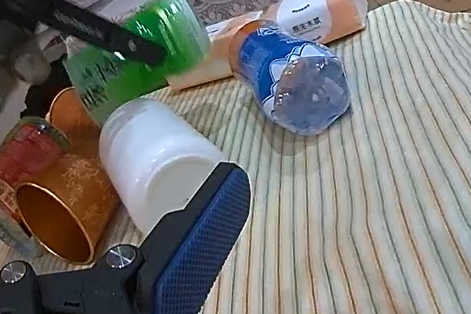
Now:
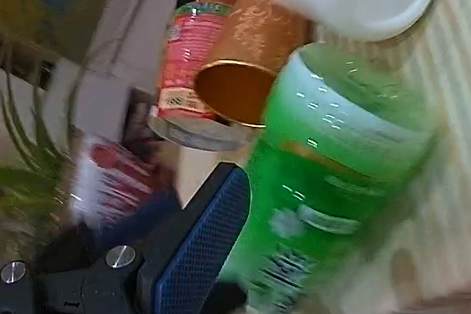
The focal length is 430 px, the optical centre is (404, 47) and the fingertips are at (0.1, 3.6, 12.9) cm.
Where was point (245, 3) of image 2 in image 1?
[82, 152]
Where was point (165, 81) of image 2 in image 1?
out of view
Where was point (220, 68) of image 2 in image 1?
[41, 192]
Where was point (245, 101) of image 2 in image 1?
[49, 227]
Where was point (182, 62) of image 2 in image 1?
[15, 163]
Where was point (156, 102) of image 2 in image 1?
out of view
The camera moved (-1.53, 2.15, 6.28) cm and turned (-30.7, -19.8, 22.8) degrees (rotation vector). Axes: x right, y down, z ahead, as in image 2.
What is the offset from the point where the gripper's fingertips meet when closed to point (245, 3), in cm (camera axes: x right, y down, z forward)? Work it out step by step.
Match in image 1: (82, 152)
Lens distortion: too large to triangulate
Depth by eye ≈ 27.5 cm
Right of the camera ≈ -10.7 cm
Down from the camera ≈ -3.0 cm
From the fingertips = (right, down, depth) − fingertips = (-10.7, -3.0, 27.5) − (0.1, 3.6, 12.9) = (-10.8, -6.6, 14.6) cm
If I closed now, would that point be between the fingertips? no
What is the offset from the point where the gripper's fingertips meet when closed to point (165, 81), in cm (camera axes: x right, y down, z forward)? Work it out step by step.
Match in image 1: out of view, so can't triangulate
Depth by eye ≈ 27.6 cm
Right of the camera ≈ -17.4 cm
Down from the camera ≈ 2.5 cm
From the fingertips = (right, down, depth) − fingertips = (-17.4, 2.5, 27.6) − (0.1, 3.6, 12.9) = (-17.5, -1.1, 14.7) cm
If I closed now, would that point be between the fingertips? no
